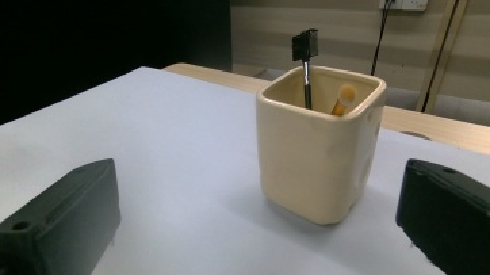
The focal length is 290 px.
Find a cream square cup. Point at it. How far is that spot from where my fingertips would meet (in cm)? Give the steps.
Where the fingertips would meet: pixel (254, 166), depth ~ 11.2 cm
Cream square cup: pixel (318, 149), depth ~ 20.6 cm
Forward = object depth - fingertip depth = 20.6 - 11.2 = 9.4 cm
Right of the fingertips ~ 5.3 cm
Down from the fingertips ~ -0.6 cm
Distance = sqrt(forward**2 + right**2 + down**2) = sqrt(9.4**2 + 5.3**2 + (-0.6)**2) = 10.8 cm
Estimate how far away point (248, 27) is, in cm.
165.0
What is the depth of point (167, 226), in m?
0.273
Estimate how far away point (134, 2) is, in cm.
100.5
